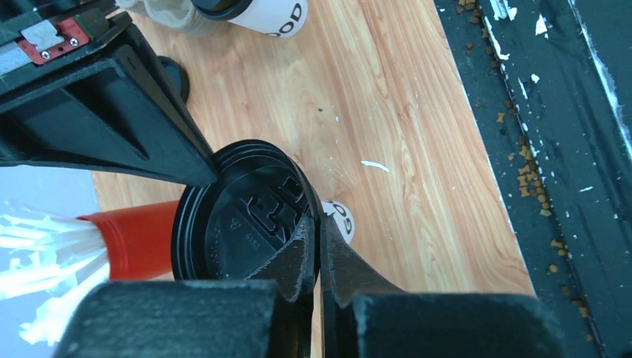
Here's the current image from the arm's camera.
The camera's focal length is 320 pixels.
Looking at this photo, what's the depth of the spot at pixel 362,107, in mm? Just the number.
364
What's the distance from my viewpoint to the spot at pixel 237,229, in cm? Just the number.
16.8
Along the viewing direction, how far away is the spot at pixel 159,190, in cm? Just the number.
55.5
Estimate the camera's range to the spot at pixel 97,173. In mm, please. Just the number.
652
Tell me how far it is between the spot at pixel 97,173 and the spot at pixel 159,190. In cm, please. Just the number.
20.6
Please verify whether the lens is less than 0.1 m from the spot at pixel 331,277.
Yes
